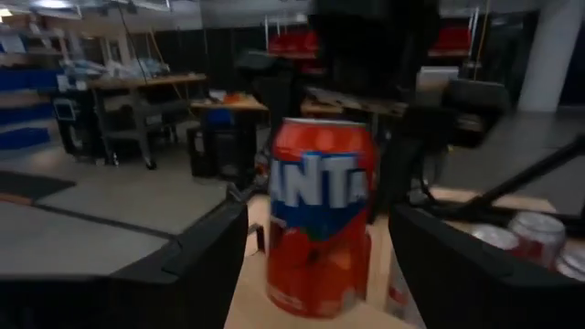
- What depth would a depth sensor at the camera report for the red can near (539, 229)?
- 39.8 centimetres
- Tell me how the hand must move, in its own frame, to be at the orange aluminium can near (324, 160).
- 0.5 centimetres to the right, then 0.5 centimetres up, then 5.4 centimetres forward
- lateral offset of the red can near (539, 229) from the gripper fingers?
- 32.2 centimetres to the right
- According to the camera on the gripper, do we move up or down to point at the red can near (539, 229)?
- down
